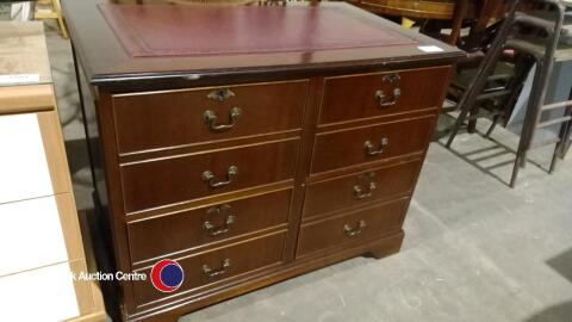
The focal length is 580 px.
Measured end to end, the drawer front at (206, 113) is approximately 0.4 meters.
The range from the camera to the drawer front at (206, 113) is 1.3 meters.
